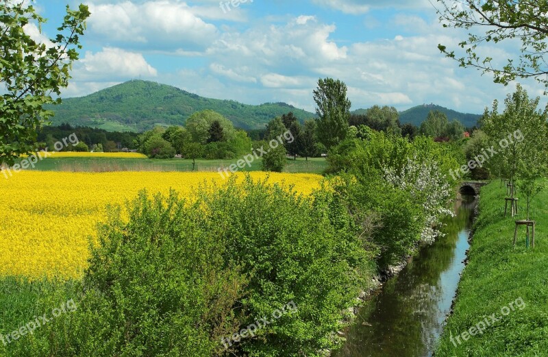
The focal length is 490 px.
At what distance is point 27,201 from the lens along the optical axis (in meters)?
22.6

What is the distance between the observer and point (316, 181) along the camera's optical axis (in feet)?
130

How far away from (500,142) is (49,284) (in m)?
24.6

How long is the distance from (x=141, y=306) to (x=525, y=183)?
15.8 m

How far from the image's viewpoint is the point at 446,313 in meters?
17.8

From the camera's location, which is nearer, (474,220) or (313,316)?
(313,316)

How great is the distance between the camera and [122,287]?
9289 millimetres

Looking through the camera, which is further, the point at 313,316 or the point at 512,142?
the point at 512,142

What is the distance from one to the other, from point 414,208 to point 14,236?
16423mm

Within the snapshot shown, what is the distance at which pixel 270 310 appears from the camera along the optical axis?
11469 mm

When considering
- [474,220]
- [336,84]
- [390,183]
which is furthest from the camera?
[336,84]

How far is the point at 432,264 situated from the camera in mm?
25844

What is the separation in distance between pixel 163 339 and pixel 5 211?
49.3 feet

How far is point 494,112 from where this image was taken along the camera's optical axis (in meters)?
34.8

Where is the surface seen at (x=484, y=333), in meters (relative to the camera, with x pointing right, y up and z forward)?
(5.11, -3.75, 11.97)

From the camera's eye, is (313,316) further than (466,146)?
No

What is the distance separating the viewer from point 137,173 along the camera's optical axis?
128ft

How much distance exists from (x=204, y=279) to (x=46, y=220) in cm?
1091

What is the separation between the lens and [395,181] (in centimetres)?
2717

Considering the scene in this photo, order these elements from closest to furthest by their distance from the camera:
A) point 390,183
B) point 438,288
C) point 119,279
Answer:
point 119,279, point 438,288, point 390,183

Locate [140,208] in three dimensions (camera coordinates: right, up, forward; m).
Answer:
(-3.14, -0.71, 11.57)

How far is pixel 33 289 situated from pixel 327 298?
7.17 meters

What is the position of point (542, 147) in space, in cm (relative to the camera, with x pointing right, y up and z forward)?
(1594, 183, 2927)
